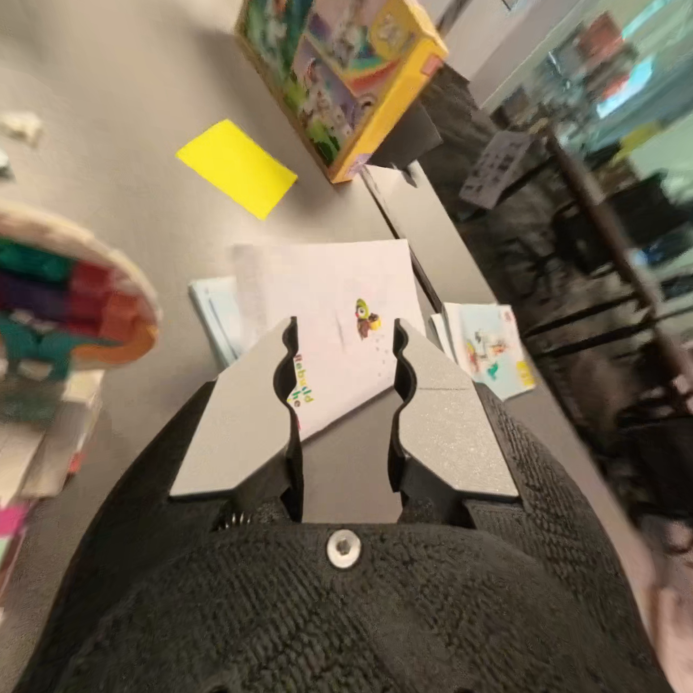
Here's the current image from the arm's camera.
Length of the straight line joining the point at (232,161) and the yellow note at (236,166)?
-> 5 millimeters
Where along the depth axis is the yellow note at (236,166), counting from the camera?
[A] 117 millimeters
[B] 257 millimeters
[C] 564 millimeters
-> [B]
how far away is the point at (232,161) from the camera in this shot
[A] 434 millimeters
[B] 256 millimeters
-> [B]
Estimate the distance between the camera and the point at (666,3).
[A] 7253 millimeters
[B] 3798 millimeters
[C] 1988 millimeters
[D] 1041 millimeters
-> [B]
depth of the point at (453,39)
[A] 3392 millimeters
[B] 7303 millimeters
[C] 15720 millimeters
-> [A]
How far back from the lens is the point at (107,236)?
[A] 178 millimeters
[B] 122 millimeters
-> [A]
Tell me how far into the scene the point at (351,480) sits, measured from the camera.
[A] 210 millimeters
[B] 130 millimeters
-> [A]
